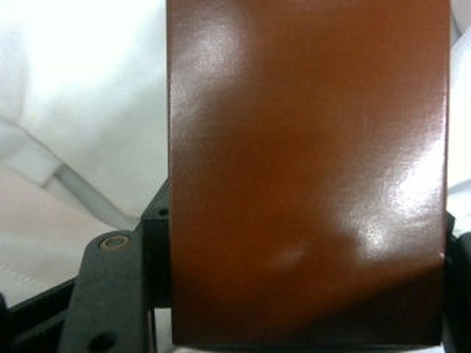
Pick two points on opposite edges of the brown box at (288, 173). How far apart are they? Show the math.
Actual size: about 6.0 cm
Edges: (170, 173), (445, 173)
Size in pixels = 445 - 170 = 275 px
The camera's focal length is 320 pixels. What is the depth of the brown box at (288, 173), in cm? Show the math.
Distance from the camera = focal length * actual size / size in pixels = 320 * 6.0 / 275 = 7.0 cm
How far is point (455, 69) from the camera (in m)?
0.127
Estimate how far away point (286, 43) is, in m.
0.068
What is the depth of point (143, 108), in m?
0.159
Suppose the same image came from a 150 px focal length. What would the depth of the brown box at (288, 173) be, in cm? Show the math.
Distance from the camera = focal length * actual size / size in pixels = 150 * 6.0 / 275 = 3.3 cm
